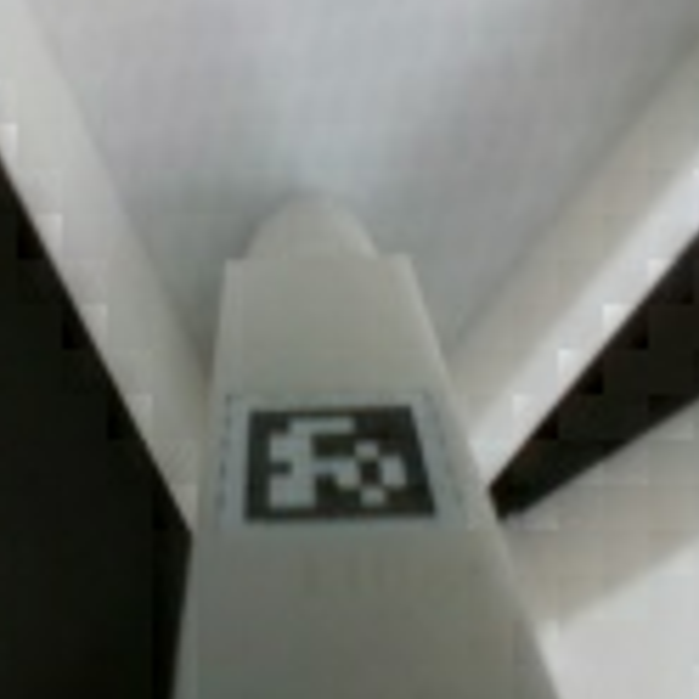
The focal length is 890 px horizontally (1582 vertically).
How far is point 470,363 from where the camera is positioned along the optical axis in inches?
6.92

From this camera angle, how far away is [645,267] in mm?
153

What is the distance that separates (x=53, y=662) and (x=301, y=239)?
7.7 centimetres

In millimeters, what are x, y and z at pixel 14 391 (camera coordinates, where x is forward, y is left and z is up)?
(177, 68, -5)

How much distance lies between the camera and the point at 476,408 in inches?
6.41

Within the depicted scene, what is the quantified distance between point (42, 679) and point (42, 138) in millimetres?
74

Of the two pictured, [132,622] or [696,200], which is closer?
[696,200]

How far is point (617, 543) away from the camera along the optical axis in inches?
6.78

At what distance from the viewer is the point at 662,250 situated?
5.99 inches

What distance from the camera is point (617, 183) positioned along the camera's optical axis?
0.567ft

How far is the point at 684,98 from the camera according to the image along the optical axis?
6.77 inches

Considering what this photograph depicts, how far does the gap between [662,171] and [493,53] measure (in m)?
0.033

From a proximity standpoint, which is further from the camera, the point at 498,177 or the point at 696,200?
the point at 498,177

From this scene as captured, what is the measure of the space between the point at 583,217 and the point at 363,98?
4.4 cm

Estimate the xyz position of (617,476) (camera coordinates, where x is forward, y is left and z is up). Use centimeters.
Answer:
(18.5, -5.4, -1.5)

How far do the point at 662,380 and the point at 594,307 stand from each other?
0.135 ft

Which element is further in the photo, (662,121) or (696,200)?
(662,121)

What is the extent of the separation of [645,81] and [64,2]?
11.0 centimetres

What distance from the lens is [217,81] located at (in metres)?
0.169

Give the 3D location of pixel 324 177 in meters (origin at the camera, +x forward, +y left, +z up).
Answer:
(0.174, 0.005, 0.019)

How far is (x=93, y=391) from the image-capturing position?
17.8 cm
